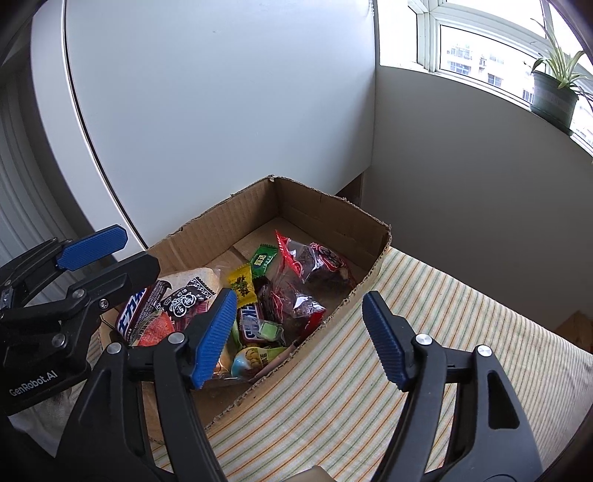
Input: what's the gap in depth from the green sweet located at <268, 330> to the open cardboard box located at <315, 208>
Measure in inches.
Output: 3.4 in.
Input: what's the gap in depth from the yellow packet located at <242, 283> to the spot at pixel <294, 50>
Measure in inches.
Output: 2.6 in.
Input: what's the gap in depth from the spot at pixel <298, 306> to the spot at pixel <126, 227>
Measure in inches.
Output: 1.5 in.
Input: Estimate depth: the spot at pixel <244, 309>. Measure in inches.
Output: 7.4 in.
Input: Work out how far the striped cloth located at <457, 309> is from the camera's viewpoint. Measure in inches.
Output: 7.2 in.
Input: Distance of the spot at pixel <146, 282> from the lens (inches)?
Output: 4.0 in.
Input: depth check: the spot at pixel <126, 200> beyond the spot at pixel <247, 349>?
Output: Yes.
